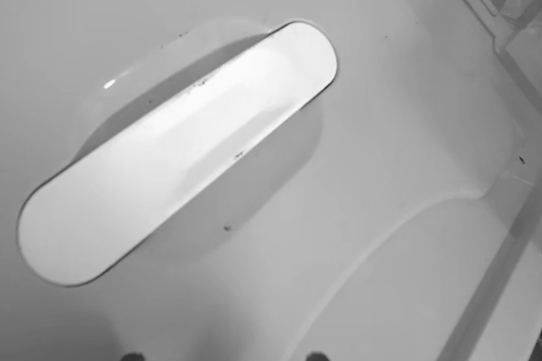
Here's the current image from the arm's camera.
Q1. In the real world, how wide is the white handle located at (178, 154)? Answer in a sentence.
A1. The width across the white handle located at (178, 154) works out to 1.0 in.

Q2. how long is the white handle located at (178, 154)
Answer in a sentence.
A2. Lengthwise, the white handle located at (178, 154) comes in at around 4.5 in.

